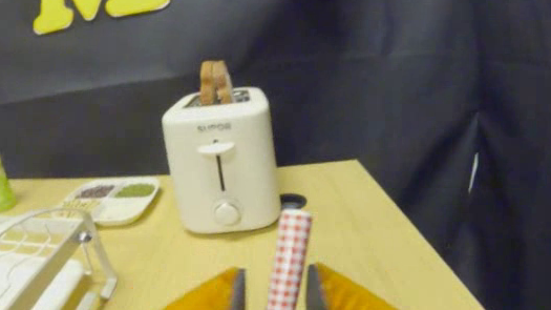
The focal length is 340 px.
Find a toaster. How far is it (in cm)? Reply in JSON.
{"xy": [218, 136], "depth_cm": 35.8}
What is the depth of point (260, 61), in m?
0.69
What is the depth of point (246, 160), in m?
0.37
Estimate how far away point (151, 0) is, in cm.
64.0
